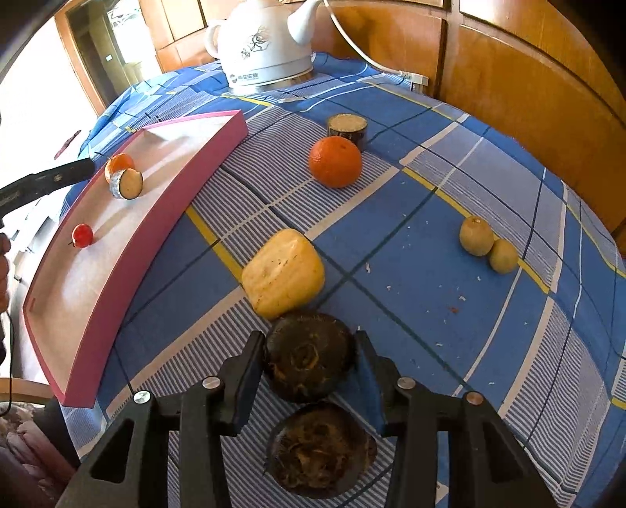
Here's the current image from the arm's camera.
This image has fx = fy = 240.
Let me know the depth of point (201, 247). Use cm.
Relative to the camera, point (201, 247) sits at a depth of 15.6 centimeters.

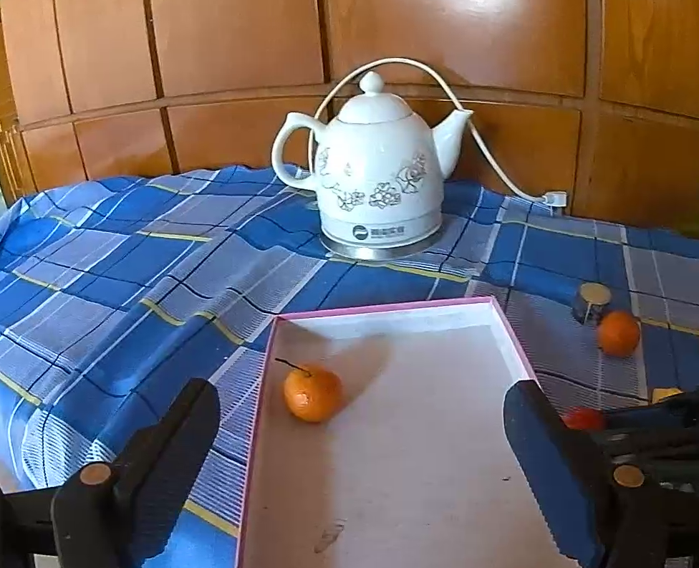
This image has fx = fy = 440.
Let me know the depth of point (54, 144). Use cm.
Relative to the camera, point (54, 144) sits at a depth of 100.2 centimeters.

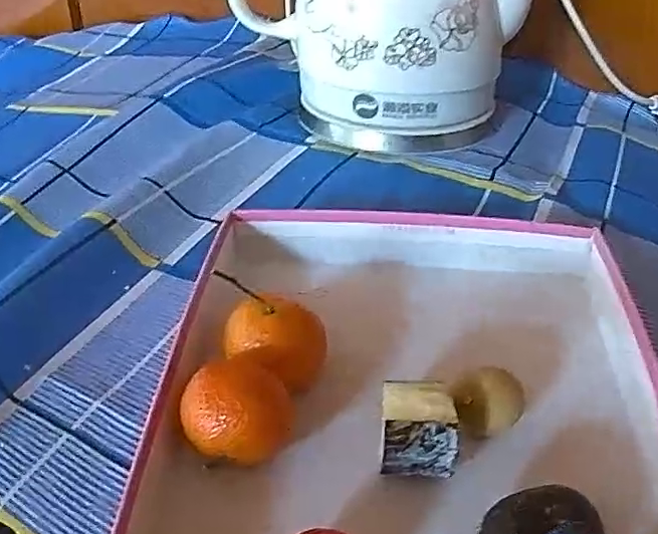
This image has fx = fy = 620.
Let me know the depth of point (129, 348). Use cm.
Relative to the camera, point (129, 348) sits at a depth of 27.1 centimeters.

